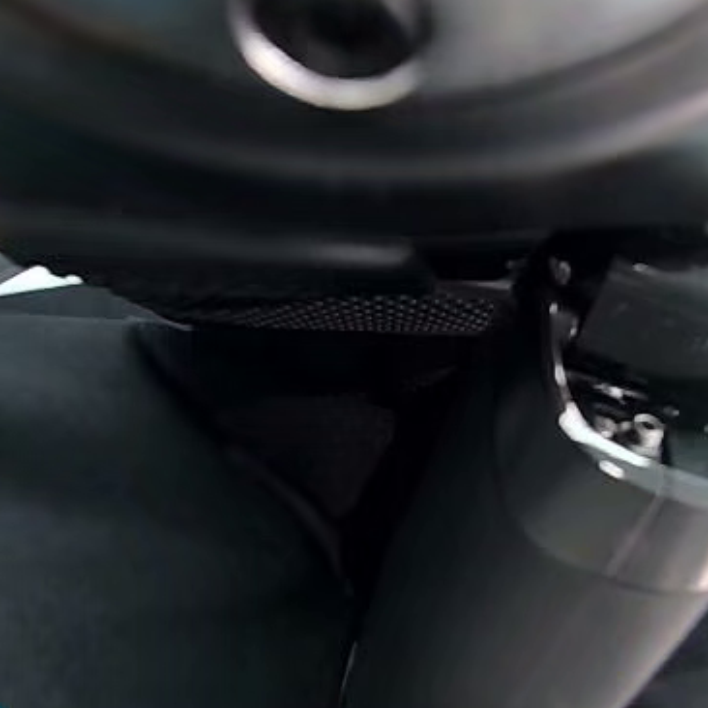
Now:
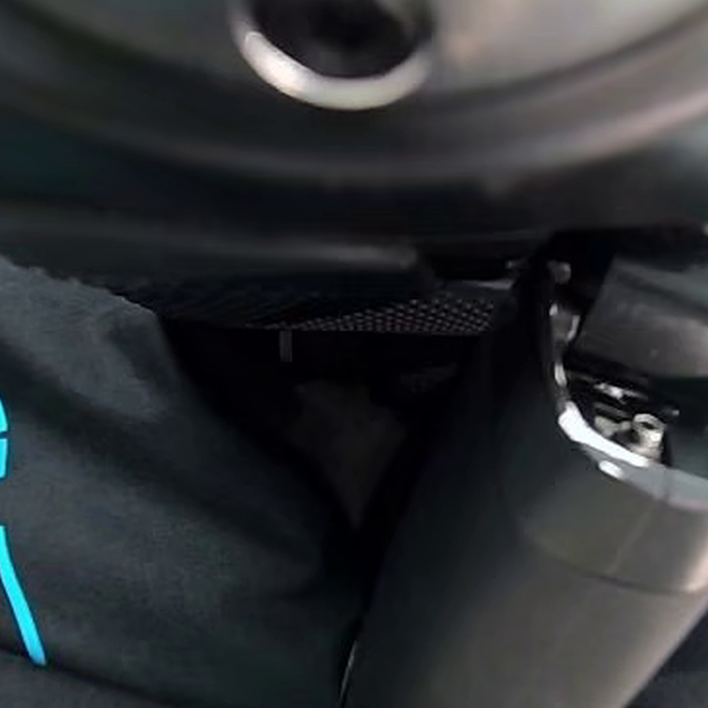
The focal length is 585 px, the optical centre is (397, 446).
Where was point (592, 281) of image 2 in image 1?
on the gripper
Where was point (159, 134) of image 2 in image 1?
on the gripper
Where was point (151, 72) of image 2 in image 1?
on the gripper
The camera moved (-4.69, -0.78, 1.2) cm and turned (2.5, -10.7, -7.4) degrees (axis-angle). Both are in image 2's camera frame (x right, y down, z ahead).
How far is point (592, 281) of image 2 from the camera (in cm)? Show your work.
Same point in image 1: it moves with the camera, so can't triangulate
Estimated depth ≈ 6.5 cm
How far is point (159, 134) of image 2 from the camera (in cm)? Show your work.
Same point in image 1: it moves with the camera, so can't triangulate
Estimated depth ≈ 4.7 cm
